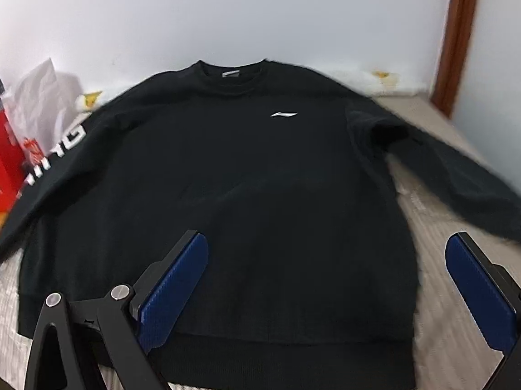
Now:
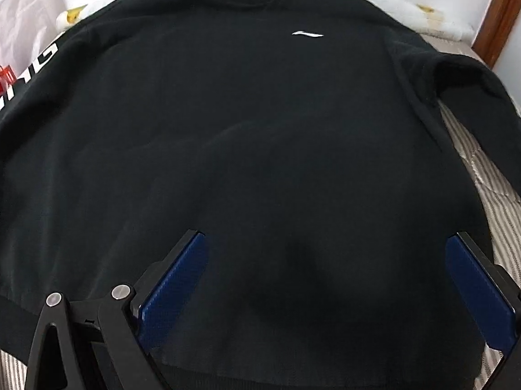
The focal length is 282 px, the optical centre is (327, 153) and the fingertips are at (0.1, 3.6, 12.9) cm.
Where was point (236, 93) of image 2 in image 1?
[232, 164]
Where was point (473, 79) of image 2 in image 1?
[404, 133]
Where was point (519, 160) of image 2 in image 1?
[447, 188]
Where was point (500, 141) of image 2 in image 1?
[432, 176]
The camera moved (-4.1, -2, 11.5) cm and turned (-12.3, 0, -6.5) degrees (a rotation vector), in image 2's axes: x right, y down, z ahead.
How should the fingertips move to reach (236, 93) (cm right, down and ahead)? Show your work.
Match in image 1: (232, 164)
Lens distortion: small
Without the rotation = (232, 164) rotated by (12.3, 0, 6.5) degrees = (233, 92)
Shift in x = 233 − 236 = -3 px, too small to triangulate
Depth by eye ≈ 28.1 cm
Right of the camera ≈ -9.6 cm
Down from the camera ≈ -6.4 cm
From the fingertips = (right, down, depth) − fingertips = (-9.6, -6.4, 28.1) − (0.1, 3.6, 12.9) = (-9.7, -10.0, 15.2) cm
Is that point where the fingertips would close? no
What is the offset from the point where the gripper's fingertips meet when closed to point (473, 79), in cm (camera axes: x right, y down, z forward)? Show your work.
Match in image 1: (404, 133)
Lens distortion: too large to triangulate
Depth by eye ≈ 26.8 cm
Right of the camera ≈ 15.7 cm
Down from the camera ≈ -8.1 cm
From the fingertips = (right, down, depth) − fingertips = (15.7, -8.1, 26.8) − (0.1, 3.6, 12.9) = (15.6, -11.7, 13.9) cm
Is that point where the fingertips would close? no
